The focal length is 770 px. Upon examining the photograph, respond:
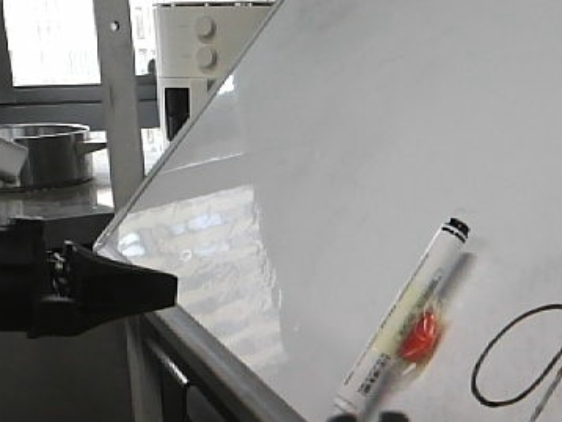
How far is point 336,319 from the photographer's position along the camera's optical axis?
1.569 feet

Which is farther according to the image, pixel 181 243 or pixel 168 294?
pixel 181 243

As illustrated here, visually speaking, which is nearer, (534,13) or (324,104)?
(534,13)

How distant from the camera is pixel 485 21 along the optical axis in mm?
547

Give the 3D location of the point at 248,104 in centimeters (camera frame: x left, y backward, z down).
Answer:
(3.3, -83.4, -11.3)

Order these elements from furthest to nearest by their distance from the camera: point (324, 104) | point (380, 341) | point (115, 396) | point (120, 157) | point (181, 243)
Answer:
point (115, 396)
point (120, 157)
point (181, 243)
point (324, 104)
point (380, 341)

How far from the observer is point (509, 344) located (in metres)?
0.354

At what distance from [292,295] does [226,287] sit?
10.3 centimetres

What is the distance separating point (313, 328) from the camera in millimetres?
493

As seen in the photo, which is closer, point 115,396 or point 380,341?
point 380,341

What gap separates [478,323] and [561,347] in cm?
5.5

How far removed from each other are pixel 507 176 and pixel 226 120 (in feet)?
1.554

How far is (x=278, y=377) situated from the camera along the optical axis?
0.491 m

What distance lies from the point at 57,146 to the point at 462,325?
0.968 meters

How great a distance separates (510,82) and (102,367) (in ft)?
2.937

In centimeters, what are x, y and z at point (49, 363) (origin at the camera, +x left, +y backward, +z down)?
(34.0, -118.0, 22.7)

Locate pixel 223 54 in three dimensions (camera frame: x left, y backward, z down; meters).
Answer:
(0.092, -1.313, -0.258)

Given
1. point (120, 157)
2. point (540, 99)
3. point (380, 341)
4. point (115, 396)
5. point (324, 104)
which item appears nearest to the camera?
point (380, 341)

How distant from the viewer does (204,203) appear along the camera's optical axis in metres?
0.768

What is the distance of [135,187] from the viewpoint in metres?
0.979

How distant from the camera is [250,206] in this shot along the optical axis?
683 millimetres

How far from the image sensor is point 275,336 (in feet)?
1.719

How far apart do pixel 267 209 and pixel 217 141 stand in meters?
0.205
